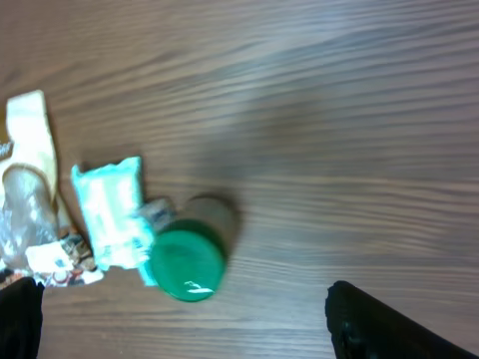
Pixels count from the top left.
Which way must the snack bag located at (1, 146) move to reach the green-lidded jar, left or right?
Right
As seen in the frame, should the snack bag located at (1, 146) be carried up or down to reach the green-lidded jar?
Down
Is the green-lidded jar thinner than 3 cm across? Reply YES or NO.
NO
